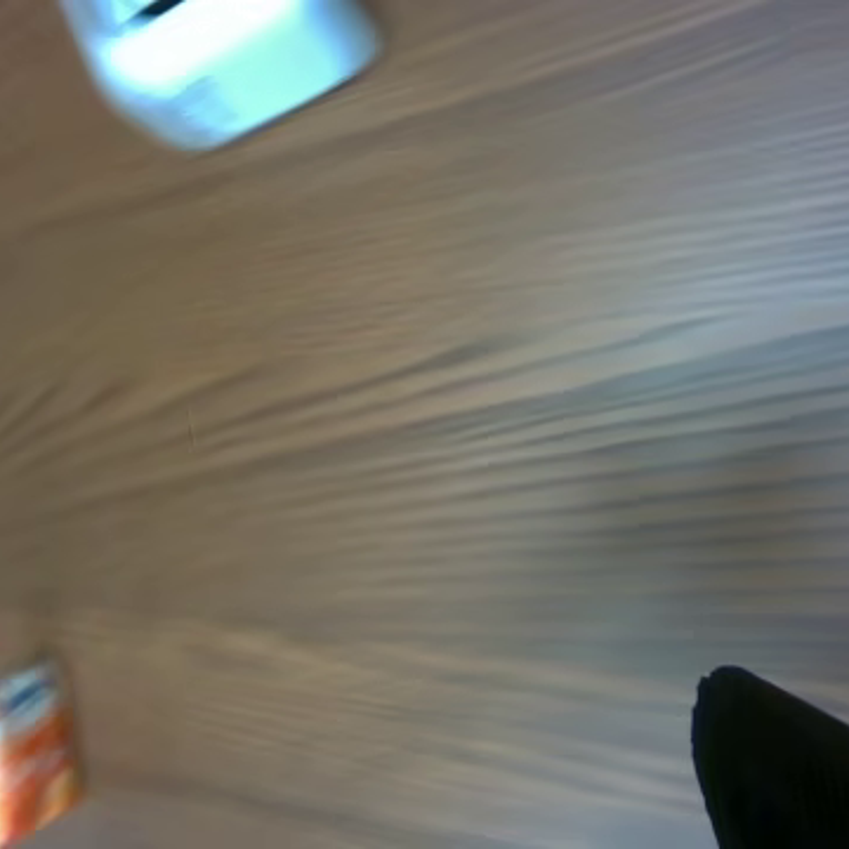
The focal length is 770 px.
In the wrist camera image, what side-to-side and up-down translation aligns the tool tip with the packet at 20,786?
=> Left 0.149 m, down 0.238 m
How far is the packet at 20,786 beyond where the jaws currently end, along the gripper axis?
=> Around 0.185 m
